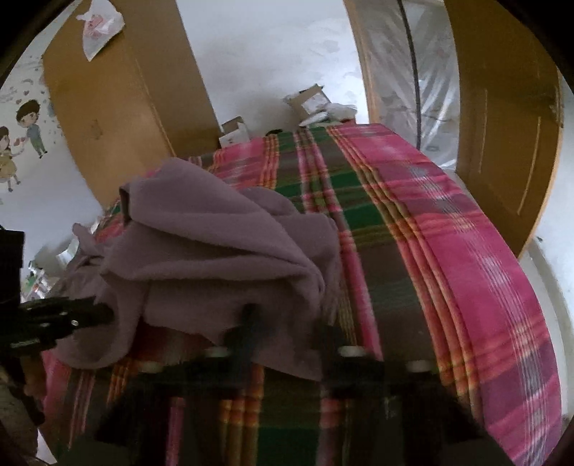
- Estimate the camera's range to point 339,420. I need it in inches. Format: JSON
- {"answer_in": 4}
- Tell me the distance between point 368,144 and point 247,128. I need it in inches. Format: JSON
- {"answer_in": 45}
- How far off is point 424,105 from whoever took this picture? I need it in inches. Format: JSON
- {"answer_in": 43}
- What's the camera depth reading for point 310,409? I need it in inches. Format: JSON
- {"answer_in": 4}
- Is the separation between point 368,144 and the camera under 20 inches? Format: JSON
- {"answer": true}
- Depth reading at point 259,128? I need it in inches. Format: JSON
- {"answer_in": 49}
